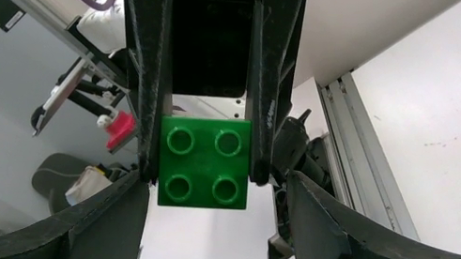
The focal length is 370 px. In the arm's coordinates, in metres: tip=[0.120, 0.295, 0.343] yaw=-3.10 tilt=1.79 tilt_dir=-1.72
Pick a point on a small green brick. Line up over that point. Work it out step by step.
Small green brick: pixel (205, 152)
Going straight down, the gripper lands at: (216, 178)
Error right in the image ≈ 0.012 m (measured in the arm's xy plane; from this camera angle, the point appears left of the landing spot)
Error up in the image ≈ -0.013 m (measured in the arm's xy plane; from this camera angle, the point appears above the landing spot)
Image right, in the arm's axes = (cos(yaw), sin(yaw)) = (cos(-3.10), sin(-3.10)) = (-0.999, -0.042)
Image up, in the arm's axes = (-sin(yaw), cos(yaw)) = (0.042, -0.999)
Move = error right × image right + error up × image up = 0.012 × (-0.999, -0.042) + (-0.013) × (0.042, -0.999) = (-0.013, 0.012) m
Goal = tip + move = (0.120, 0.295) + (-0.013, 0.012) = (0.107, 0.307) m
Length of the move = √((-0.013)² + 0.012²) = 0.018 m
Already lined up (within 0.02 m)? 0.018 < 0.02, so yes
